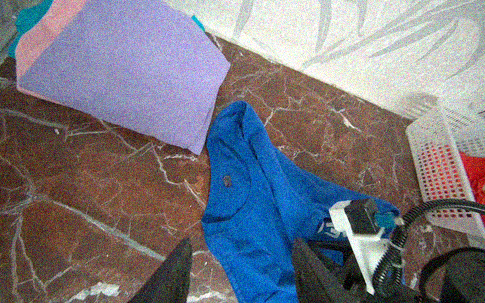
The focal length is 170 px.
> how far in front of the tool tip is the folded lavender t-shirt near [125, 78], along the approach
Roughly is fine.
About 8 inches.
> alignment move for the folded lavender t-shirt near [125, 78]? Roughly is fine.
6 inches left and 3 inches up.
